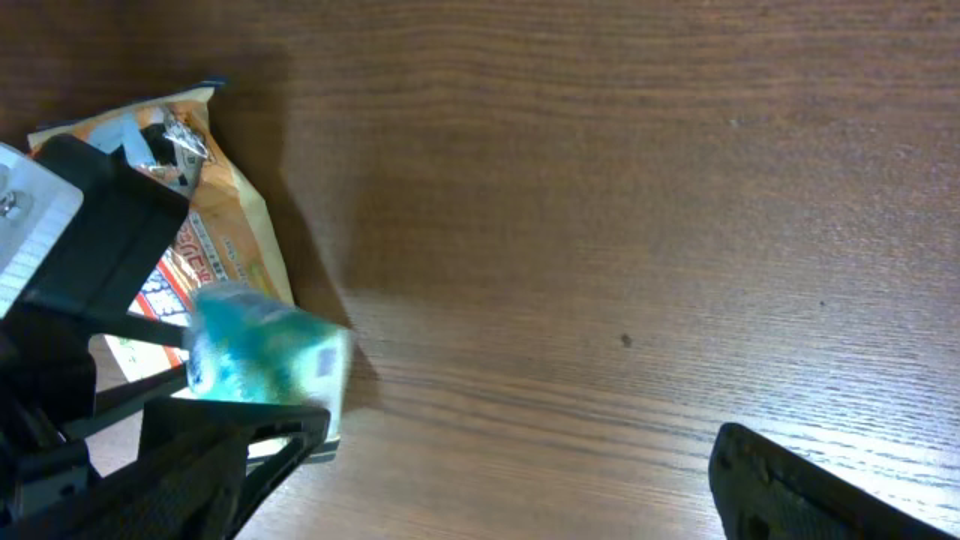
1. What's the sideways correction so the jaws line up with the small teal-green plastic packet at (267, 351)?
(A) 3 inches left
(B) 3 inches right
A
2. how much further does the gripper need to advance to be level with the small teal-green plastic packet at (267, 351)
(A) 8 inches
(B) 5 inches
(C) 4 inches
(D) 12 inches
C
